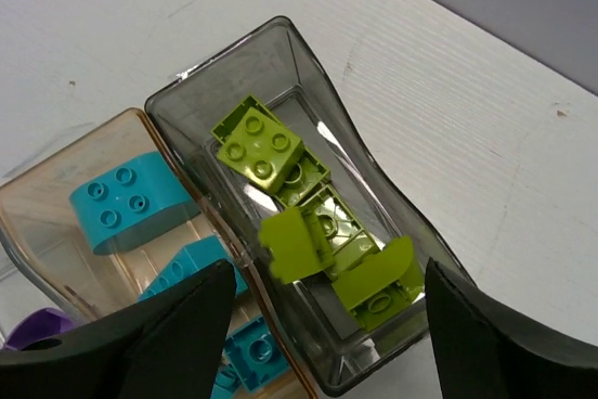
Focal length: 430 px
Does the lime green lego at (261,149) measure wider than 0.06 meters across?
No.
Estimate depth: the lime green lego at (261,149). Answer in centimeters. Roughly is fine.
21
